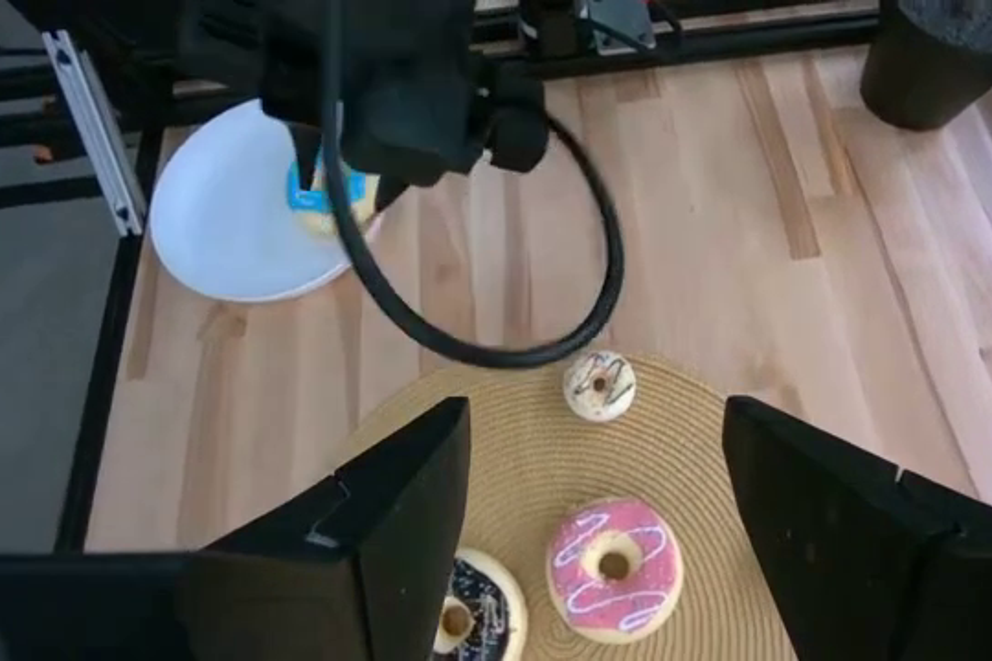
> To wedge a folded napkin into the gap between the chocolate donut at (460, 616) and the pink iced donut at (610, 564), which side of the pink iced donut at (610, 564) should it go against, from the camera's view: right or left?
Left.
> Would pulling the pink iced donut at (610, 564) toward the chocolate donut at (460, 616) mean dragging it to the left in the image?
Yes.
